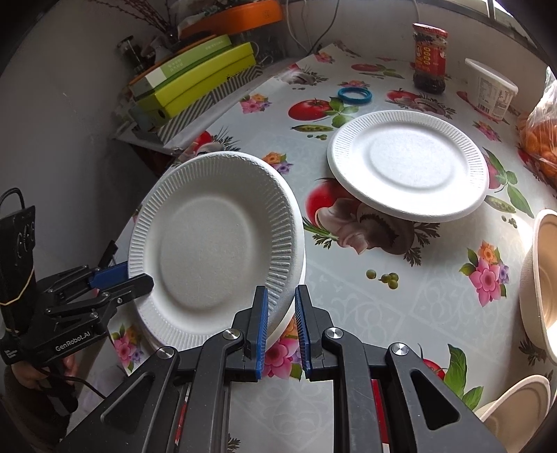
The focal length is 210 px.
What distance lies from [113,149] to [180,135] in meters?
0.692

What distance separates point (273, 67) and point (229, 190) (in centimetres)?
52.7

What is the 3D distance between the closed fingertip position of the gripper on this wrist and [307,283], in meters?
0.034

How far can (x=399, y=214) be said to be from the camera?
14.4 cm

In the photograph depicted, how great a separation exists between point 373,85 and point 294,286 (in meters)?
0.374

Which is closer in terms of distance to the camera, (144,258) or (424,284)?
(424,284)

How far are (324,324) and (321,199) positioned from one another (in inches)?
5.10

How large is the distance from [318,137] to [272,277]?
0.611ft

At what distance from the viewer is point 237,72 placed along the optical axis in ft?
1.301

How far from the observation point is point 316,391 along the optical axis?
115 mm

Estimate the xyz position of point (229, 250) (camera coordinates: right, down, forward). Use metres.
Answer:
(-0.037, 0.011, 0.159)

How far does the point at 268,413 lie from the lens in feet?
0.373

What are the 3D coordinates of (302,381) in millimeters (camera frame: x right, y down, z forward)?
(17, 99, 121)

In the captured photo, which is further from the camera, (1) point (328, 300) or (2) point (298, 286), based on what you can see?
(1) point (328, 300)

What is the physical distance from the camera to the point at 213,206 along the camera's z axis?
0.174m

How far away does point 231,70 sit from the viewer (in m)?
0.381

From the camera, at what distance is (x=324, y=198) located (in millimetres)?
190

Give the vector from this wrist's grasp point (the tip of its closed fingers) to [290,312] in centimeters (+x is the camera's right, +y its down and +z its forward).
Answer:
(0.7, 1.4, 0.7)

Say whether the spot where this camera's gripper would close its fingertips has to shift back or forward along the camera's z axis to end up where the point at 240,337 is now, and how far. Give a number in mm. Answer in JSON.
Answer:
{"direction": "back", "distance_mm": 53}

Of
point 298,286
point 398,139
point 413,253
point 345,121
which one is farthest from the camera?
point 345,121

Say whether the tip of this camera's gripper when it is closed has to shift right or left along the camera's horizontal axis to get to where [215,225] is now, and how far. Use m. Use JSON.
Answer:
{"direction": "left", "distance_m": 0.052}

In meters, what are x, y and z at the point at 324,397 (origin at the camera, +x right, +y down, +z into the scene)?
(0.031, 0.108, 0.111)

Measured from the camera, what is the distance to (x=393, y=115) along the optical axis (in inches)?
8.29

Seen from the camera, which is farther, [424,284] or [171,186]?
[171,186]

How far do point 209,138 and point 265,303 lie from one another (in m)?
0.285

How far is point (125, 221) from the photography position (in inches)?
36.17

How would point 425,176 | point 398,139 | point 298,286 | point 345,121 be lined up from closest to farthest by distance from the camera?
point 298,286 < point 425,176 < point 398,139 < point 345,121
